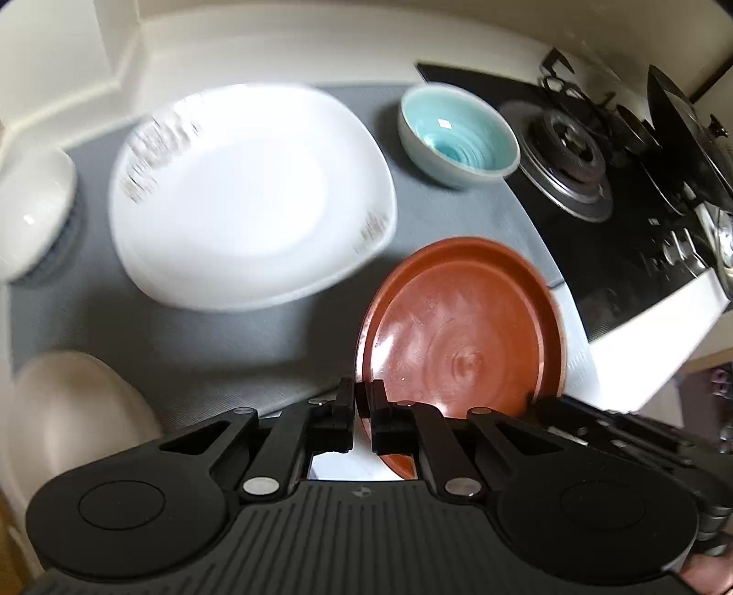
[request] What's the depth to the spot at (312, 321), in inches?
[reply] From where the picture was taken, the spot at (312, 321) is about 9.4 inches away.
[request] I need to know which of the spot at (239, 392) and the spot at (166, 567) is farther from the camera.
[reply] Comparing the spot at (239, 392) with the spot at (166, 567), the object at greater depth is the spot at (239, 392).
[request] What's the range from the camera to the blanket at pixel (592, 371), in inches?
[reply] This photo doesn't show any blanket.
